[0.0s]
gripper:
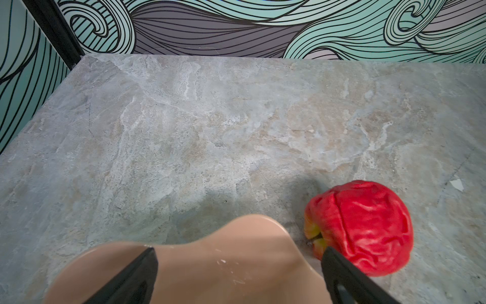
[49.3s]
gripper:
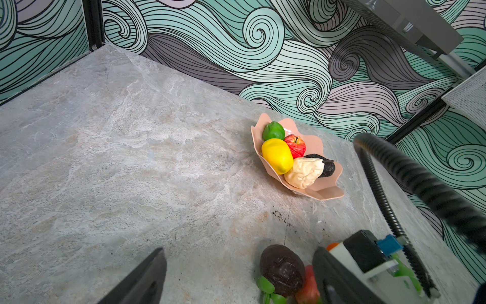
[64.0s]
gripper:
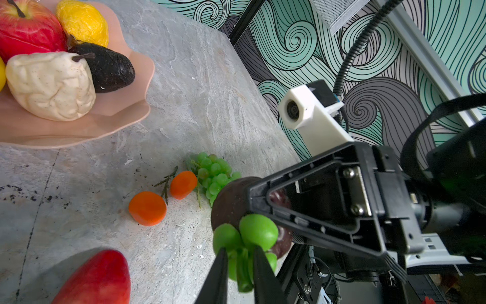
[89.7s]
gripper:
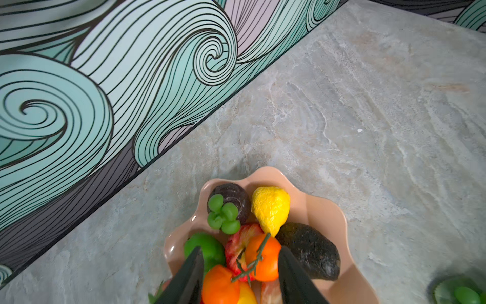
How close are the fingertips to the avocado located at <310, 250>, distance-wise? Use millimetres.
133 millimeters

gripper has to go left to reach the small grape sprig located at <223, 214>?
yes

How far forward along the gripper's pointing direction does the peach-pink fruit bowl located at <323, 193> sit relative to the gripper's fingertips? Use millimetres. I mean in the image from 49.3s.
240 millimeters

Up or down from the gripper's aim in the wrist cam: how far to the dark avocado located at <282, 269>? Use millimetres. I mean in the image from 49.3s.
129 millimeters down

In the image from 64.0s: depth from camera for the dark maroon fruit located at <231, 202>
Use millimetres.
113 millimeters

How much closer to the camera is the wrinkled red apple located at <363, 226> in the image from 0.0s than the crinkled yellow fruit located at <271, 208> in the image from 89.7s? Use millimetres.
96 millimeters

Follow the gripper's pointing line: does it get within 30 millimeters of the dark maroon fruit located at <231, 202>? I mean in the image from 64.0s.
yes

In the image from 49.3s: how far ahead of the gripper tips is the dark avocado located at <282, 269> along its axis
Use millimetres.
72 millimeters

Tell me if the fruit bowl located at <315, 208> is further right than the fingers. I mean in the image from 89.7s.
yes

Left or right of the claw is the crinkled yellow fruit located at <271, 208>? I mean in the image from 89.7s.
right

